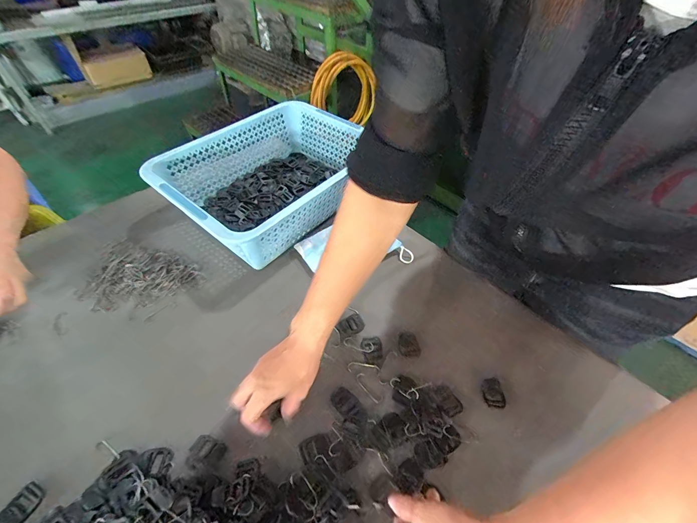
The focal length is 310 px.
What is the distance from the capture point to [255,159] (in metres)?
0.72

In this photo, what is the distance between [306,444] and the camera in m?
0.38

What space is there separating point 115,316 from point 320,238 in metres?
0.35

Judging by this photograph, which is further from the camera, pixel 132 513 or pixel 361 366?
pixel 361 366

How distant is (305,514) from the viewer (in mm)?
318

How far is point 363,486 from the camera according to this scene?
34.6 cm

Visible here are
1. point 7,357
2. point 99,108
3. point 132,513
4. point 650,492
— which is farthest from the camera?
point 99,108

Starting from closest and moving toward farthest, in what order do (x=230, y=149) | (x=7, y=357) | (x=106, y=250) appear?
1. (x=7, y=357)
2. (x=106, y=250)
3. (x=230, y=149)

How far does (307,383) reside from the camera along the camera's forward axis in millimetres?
356

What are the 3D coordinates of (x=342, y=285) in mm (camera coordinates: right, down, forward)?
(-7, 27, 344)

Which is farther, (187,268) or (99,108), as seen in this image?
(99,108)

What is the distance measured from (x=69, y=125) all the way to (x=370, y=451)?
2.73 m

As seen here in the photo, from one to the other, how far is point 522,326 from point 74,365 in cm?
65.8

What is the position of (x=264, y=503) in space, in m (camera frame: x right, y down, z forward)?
(-0.089, 0.256, 0.325)

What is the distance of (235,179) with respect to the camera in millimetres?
693

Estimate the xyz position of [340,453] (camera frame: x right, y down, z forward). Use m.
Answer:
(-0.009, 0.231, 0.368)

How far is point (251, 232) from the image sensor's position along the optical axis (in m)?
0.44

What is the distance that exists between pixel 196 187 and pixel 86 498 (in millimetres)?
508

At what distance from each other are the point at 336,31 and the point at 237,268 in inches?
52.86

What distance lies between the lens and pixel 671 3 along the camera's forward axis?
0.12 metres

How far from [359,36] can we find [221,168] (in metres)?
1.27

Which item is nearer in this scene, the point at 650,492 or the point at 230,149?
the point at 650,492

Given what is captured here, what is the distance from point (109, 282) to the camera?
517 mm
